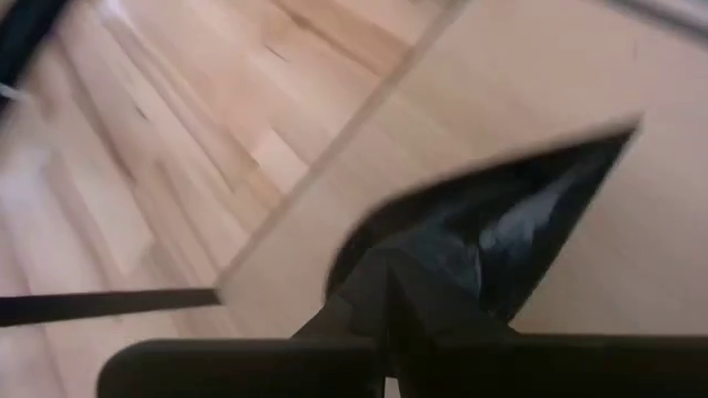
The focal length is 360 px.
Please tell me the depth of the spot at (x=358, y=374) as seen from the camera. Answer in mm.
35
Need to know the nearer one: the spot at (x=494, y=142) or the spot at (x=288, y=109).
spot at (x=494, y=142)
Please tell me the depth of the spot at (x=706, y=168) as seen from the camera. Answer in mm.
108
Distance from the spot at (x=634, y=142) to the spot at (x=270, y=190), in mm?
184
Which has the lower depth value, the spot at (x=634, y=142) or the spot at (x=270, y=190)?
spot at (x=634, y=142)
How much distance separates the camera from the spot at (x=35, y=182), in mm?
347
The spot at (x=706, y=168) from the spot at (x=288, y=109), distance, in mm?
203
